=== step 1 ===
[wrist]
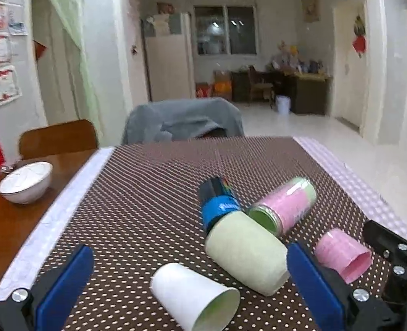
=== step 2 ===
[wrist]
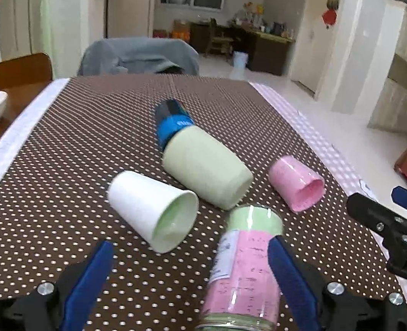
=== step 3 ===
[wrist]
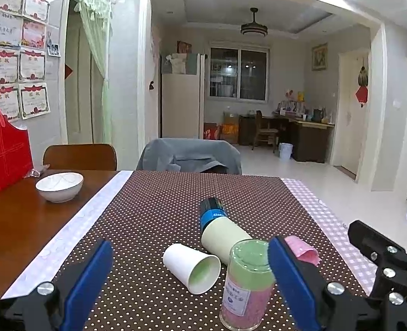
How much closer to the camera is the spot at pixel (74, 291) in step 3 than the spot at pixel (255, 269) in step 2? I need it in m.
0.11 metres
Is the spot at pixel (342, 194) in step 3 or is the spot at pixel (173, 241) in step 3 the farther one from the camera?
the spot at pixel (342, 194) in step 3
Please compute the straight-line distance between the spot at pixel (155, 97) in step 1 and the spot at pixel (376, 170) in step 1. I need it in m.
3.38 metres
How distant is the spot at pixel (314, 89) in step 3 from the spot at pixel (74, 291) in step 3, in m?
5.33 metres
